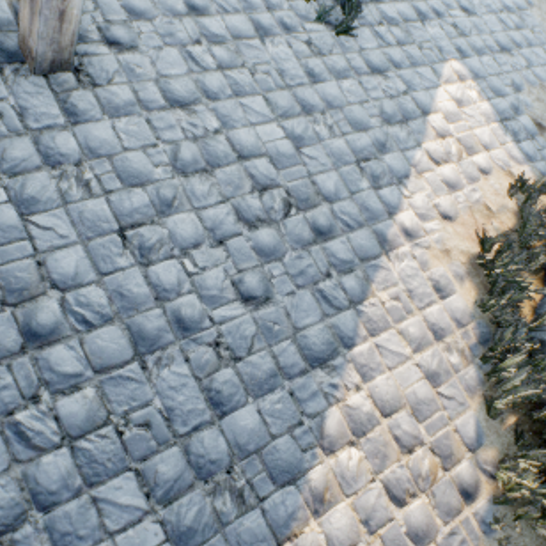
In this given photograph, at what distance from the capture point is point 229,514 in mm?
2975

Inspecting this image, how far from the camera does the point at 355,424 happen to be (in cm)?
351

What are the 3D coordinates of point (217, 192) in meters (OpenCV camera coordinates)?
(-0.37, -0.53, 3.79)

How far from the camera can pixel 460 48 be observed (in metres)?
5.76

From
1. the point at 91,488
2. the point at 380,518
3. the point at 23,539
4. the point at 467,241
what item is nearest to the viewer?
the point at 23,539

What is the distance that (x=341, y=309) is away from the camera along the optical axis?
12.6 feet

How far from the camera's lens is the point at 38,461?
2.71 m

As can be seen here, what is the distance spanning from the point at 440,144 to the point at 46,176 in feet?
10.8

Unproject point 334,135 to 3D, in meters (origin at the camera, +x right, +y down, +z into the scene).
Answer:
(0.48, -1.07, 4.48)

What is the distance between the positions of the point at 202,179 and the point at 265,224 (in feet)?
1.66

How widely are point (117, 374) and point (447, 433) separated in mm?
2208

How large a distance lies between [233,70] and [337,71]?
3.27 feet

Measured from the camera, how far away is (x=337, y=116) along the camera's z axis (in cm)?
459

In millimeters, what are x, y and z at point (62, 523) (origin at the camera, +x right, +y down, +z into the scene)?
(-987, 1184, 2643)

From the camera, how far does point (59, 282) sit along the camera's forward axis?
3103mm

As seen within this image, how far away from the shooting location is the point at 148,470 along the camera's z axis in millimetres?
2896

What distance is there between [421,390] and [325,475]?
967 mm

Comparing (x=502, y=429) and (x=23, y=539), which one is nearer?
(x=23, y=539)

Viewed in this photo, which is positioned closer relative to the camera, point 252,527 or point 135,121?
point 252,527

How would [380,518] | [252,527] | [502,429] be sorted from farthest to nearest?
[502,429] > [380,518] > [252,527]

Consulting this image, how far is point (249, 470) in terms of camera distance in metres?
3.11

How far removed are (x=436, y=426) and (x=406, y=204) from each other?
68.4 inches
